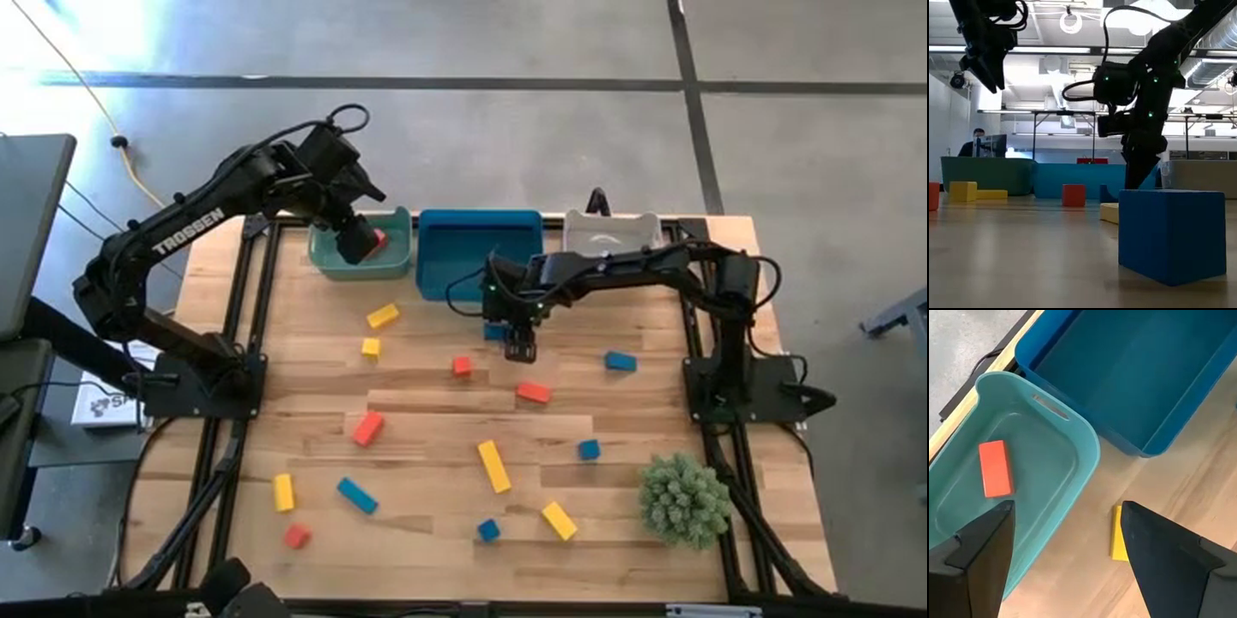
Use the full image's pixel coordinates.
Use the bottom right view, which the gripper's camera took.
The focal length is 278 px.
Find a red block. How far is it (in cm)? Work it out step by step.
Location: (994, 468)
Opposite edges: (992, 441), (1000, 496)
Span in the image = sqrt((1000 - 992)**2 + (496 - 441)**2) = 56 px
Real span ~ 6.0 cm
Depth = focal length * real span / span in the image = 278 * 6.0 / 56 = 29.8 cm
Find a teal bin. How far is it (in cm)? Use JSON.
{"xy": [1067, 473], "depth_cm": 32.7}
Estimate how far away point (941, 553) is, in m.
0.07
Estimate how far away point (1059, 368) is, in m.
0.34
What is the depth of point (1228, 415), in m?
0.33
